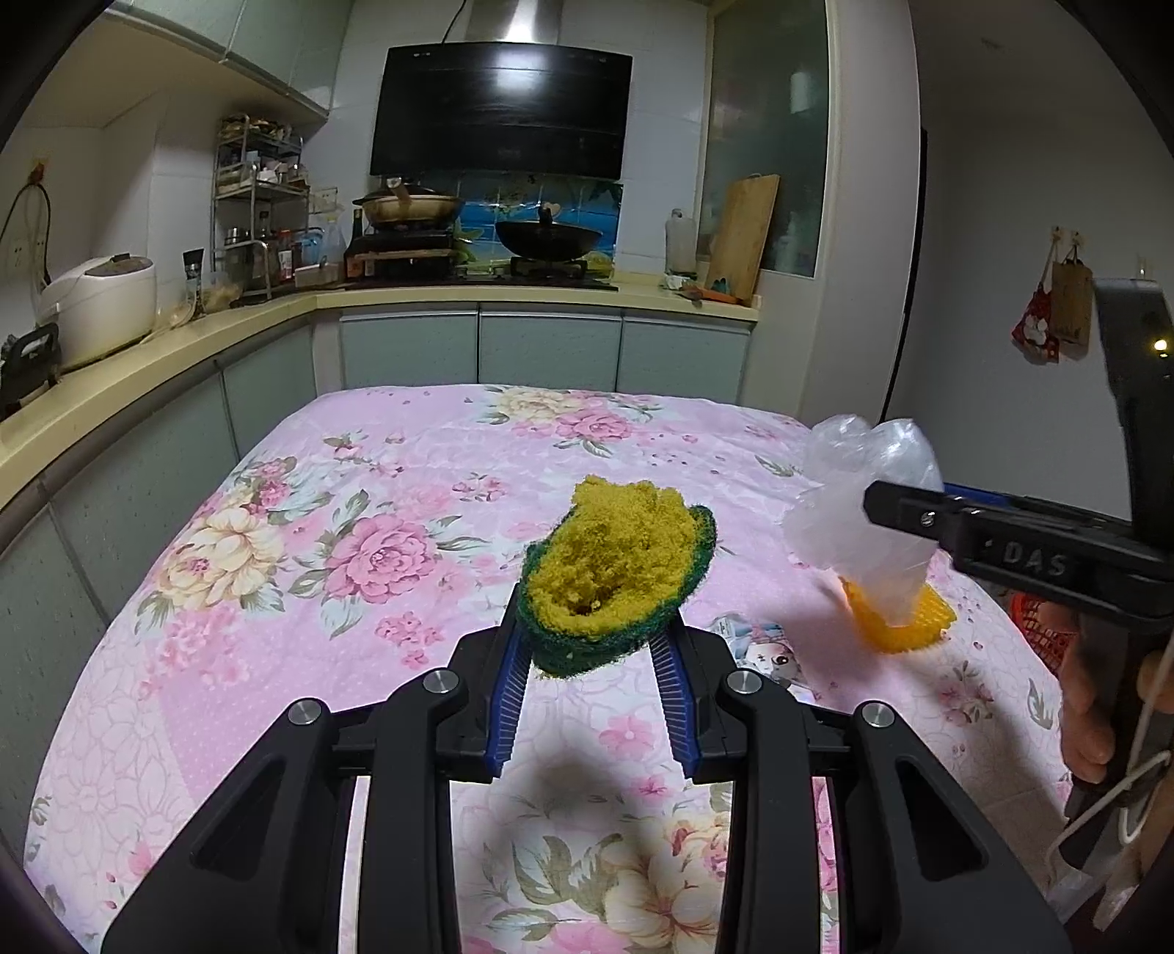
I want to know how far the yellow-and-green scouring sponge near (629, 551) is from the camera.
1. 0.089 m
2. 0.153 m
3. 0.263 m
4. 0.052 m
1. 0.089 m
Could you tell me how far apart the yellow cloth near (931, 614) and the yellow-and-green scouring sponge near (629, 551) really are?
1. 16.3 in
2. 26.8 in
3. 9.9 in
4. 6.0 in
3. 9.9 in
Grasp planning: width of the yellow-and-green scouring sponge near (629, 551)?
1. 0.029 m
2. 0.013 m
1. 0.029 m
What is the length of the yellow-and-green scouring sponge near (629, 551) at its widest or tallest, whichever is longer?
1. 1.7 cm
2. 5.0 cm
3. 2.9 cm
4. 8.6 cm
2. 5.0 cm
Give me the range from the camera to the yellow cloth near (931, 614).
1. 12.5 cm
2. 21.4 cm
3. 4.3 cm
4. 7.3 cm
2. 21.4 cm
